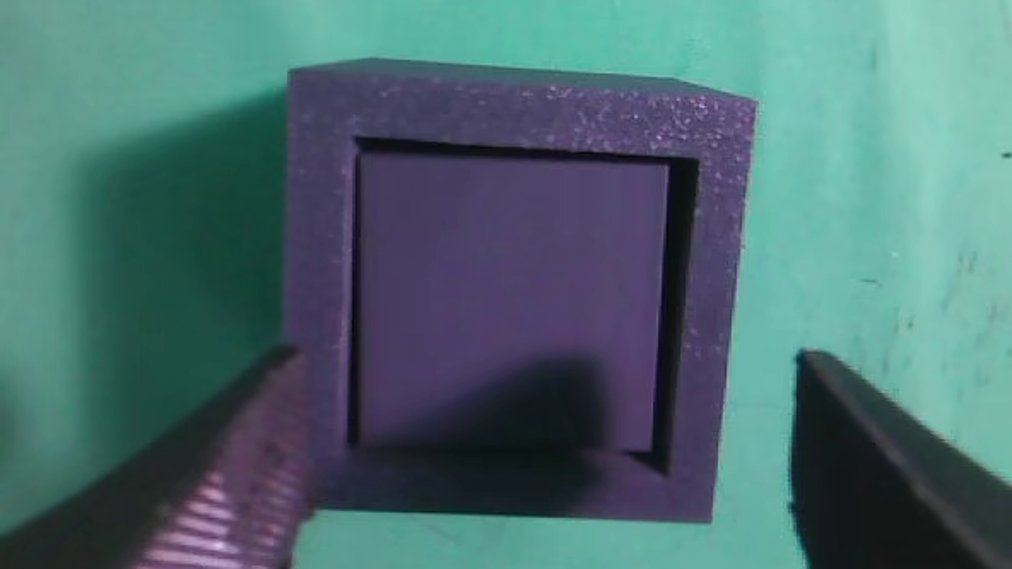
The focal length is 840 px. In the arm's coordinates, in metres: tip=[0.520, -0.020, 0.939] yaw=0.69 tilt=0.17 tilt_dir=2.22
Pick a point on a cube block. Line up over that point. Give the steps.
Cube block: at (506, 299)
Spot straight below the gripper: (538, 258)
Error right in the picture ≈ -0.005 m
Error up in the picture ≈ -0.008 m
Picture right, in the arm's axes = (cos(yaw), sin(yaw)) = (cos(0.69), sin(0.69)) = (0.771, 0.637)
Picture up, in the arm's axes = (-sin(yaw), cos(yaw)) = (-0.637, 0.771)
Move = error right * picture right + error up * picture up = -0.005 * (0.771, 0.637) + (-0.008) * (-0.637, 0.771) = (0.001, -0.009) m
New position = tip + move = (0.520, -0.020) + (0.001, -0.009) = (0.521, -0.029) m
Length of the move = sqrt(0.001^2 + (-0.009)^2) = 0.009 m
Lined up to begin with (within 0.02 m)? 0.009 < 0.02, so yes
